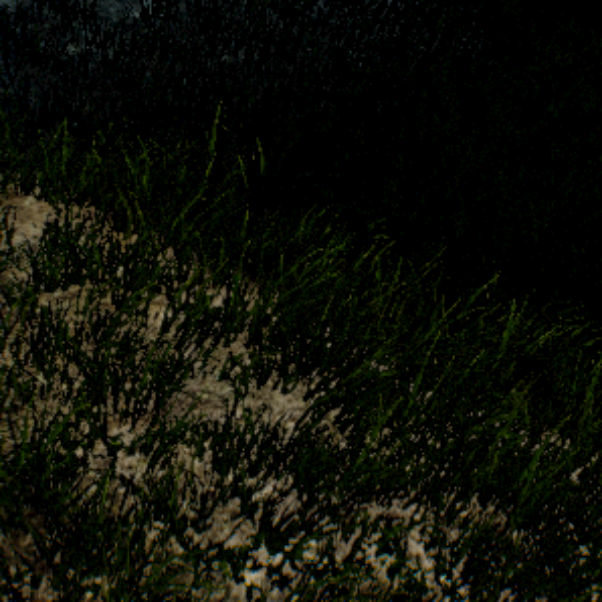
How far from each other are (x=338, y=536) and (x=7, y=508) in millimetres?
1452

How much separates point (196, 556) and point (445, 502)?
4.13ft

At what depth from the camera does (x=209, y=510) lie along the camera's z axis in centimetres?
322

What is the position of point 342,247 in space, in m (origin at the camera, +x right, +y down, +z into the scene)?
(0.27, -0.37, 4.03)

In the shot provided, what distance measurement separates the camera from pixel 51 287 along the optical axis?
11.8 feet

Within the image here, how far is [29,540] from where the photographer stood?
9.63ft

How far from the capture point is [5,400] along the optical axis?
3.08 meters

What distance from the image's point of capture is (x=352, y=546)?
3262 millimetres

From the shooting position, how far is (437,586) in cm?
309

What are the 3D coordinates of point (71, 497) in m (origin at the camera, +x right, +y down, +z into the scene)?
(-0.87, 0.71, 2.76)

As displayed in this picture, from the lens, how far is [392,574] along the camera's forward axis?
3170 millimetres

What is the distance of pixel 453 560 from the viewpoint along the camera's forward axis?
325 cm

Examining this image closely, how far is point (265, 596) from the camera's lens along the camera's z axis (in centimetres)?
287

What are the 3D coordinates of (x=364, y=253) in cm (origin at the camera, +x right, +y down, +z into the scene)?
(41, -34, 413)
